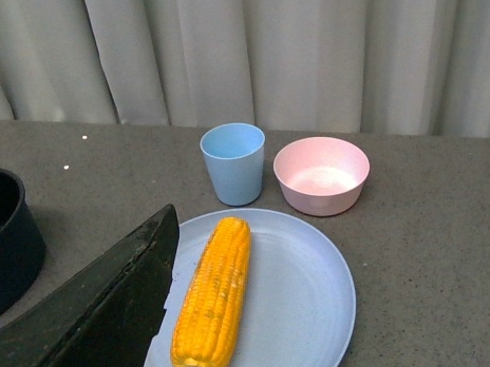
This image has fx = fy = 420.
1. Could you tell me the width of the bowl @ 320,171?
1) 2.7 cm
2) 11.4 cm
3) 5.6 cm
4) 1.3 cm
2
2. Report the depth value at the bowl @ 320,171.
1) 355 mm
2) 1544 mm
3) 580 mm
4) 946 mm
3
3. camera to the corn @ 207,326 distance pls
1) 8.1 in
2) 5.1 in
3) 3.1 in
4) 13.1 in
4
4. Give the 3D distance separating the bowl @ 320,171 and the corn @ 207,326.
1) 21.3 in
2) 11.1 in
2
